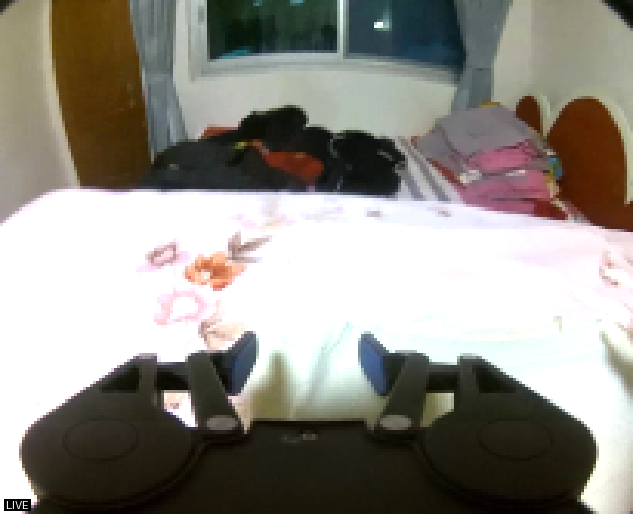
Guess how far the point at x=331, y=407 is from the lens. 6.9 inches.
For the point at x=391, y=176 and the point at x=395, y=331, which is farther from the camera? The point at x=391, y=176.
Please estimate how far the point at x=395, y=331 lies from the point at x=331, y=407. 3.3 inches.
